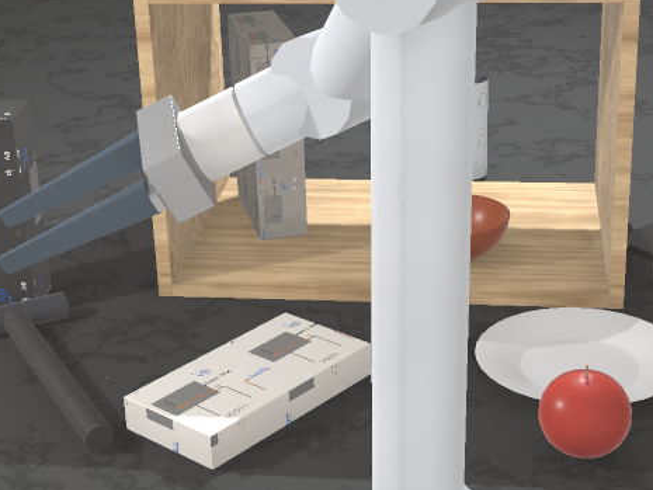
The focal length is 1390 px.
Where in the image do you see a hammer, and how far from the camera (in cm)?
[41,358], 128.4 cm

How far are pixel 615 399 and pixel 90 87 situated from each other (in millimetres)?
1266

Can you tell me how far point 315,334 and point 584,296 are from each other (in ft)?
0.953

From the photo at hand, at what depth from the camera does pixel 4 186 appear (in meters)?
1.372

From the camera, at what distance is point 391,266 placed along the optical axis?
28.55 inches

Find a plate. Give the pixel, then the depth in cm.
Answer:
(577,343), 132.0 cm

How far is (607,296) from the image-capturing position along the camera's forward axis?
1391 millimetres

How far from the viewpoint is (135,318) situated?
141.1 cm

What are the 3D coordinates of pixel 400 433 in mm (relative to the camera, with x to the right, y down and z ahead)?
(41, 103, 762)

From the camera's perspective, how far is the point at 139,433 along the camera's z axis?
119.8 cm

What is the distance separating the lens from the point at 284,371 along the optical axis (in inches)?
48.36

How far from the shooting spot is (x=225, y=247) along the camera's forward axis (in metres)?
1.532

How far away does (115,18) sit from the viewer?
101.14 inches

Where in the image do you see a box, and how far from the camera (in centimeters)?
(246,389), 120.1 centimeters

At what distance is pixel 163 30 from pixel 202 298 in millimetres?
280

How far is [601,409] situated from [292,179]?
53.3 cm

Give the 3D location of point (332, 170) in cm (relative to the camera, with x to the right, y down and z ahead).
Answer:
(0.7, -9.6, 178.7)
